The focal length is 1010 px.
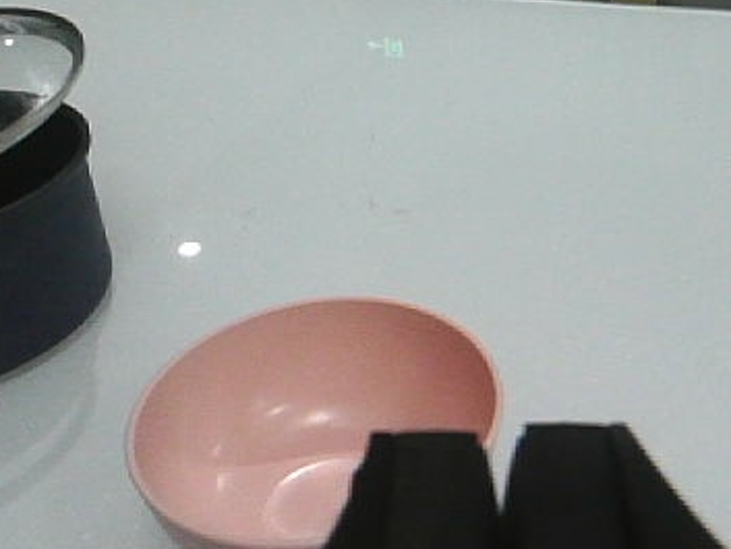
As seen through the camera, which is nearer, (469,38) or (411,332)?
(411,332)

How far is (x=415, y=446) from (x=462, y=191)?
51.0 cm

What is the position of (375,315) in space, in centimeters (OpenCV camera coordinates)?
(0.5, 1.8, 43.5)

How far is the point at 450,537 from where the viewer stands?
94mm

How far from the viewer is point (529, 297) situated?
1.692ft

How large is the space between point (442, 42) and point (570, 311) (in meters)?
0.39

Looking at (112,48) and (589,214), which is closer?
(589,214)

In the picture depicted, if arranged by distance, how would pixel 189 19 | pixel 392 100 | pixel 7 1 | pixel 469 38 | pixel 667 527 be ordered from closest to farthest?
pixel 667 527, pixel 392 100, pixel 469 38, pixel 189 19, pixel 7 1

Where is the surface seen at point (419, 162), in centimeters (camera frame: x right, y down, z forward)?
(3.5, -7.2, 65.3)

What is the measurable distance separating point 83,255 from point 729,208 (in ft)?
1.15

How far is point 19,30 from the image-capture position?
0.53 meters

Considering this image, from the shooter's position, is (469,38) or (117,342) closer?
(117,342)

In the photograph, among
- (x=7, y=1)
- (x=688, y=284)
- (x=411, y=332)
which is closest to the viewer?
(x=411, y=332)

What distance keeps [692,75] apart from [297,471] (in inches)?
18.26

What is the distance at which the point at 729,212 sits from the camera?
1.843ft

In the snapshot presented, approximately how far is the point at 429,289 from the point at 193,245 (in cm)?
14.7

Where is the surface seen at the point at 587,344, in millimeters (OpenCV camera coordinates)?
(106, 34, 478)

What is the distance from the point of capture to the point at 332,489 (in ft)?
1.35

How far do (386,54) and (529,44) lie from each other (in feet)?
0.38

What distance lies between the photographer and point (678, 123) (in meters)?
0.66

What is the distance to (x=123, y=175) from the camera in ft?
2.22

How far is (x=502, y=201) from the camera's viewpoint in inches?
23.58

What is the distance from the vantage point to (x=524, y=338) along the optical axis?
19.17 inches
